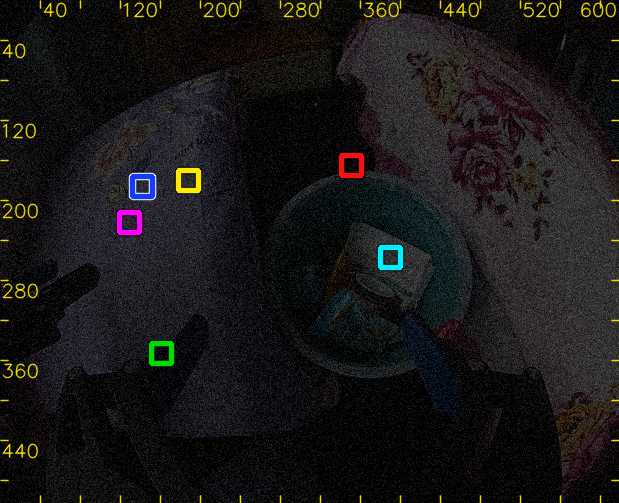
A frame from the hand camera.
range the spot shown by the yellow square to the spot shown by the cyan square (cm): 27.4
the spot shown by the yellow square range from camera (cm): 23.0
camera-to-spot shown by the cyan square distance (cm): 31.6
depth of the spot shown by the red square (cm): 90.9
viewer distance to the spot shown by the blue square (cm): 23.9
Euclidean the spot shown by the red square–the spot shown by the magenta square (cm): 85.2
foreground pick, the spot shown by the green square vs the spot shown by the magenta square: spot shown by the green square
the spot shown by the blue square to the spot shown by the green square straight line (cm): 25.2
